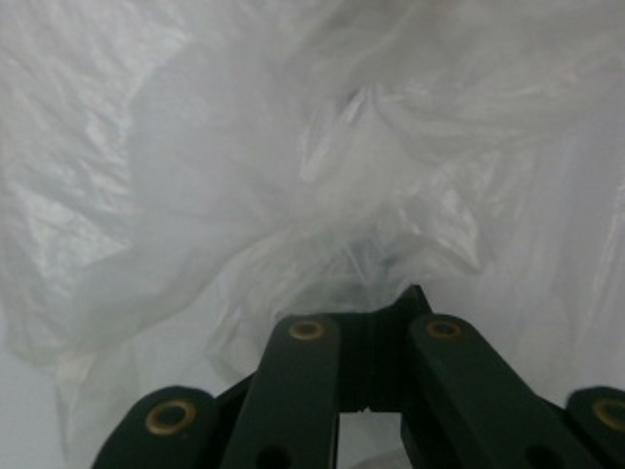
What's the distance from my viewpoint to the spot at <168, 85>? I need it in centimeters. Just the number.
=> 11.0
distance from camera to the spot at <297, 206>? I need it in centimeters. Just the number.
=> 10.4
Quick one: depth of the spot at <10, 403>? I need it in centimeters. Just the number.
=> 11.0
Give me the range from the camera to the spot at <311, 141>. I need it in centimeters. Just the number.
=> 10.8
